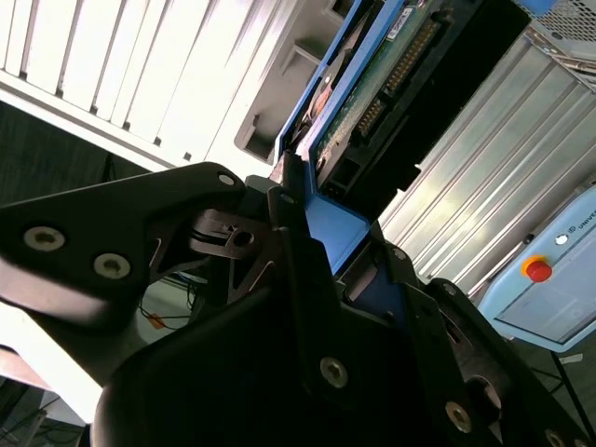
The slatted table @ x=103, y=66 lies at roughly 410 mm from the camera.
Of pixel x=298, y=381 and pixel x=262, y=108, the one in front from the camera's view is pixel x=298, y=381.
Of the two, pixel x=427, y=36 and pixel x=268, y=135, the one nearest the camera is pixel x=427, y=36.
